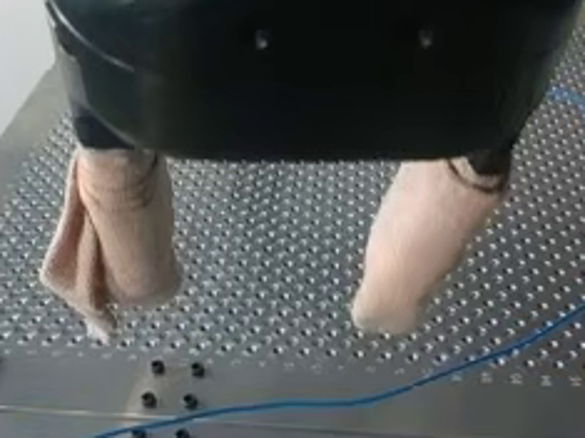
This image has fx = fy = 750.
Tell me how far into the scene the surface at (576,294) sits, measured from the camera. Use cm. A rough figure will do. 62cm, roughly.
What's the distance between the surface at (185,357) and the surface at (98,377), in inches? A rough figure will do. Somewhere around 3in.
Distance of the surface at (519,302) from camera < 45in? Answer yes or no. Yes
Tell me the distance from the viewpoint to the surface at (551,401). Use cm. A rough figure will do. Its depth is about 53cm.
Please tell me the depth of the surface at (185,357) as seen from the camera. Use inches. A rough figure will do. The surface at (185,357) sits about 22in away.
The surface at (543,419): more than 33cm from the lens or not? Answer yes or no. Yes
